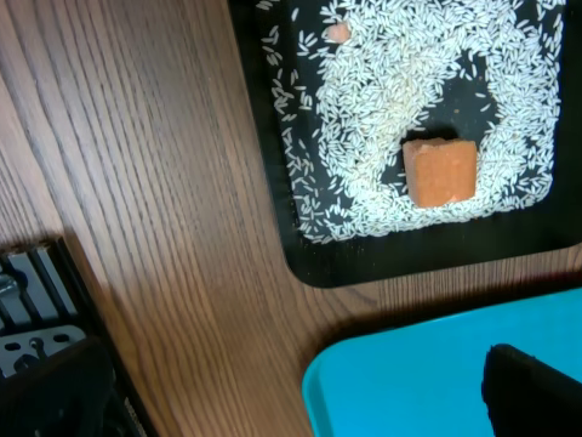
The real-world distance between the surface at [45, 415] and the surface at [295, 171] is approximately 191 mm.
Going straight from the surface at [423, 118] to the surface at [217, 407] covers 276 mm.
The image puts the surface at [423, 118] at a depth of 231 mm.
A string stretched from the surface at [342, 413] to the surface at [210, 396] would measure 112 mm.
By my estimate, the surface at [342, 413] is 333 mm from the camera.
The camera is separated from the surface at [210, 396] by 323 mm.
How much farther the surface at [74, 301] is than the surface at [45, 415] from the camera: 193 mm.
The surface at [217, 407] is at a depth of 329 mm.
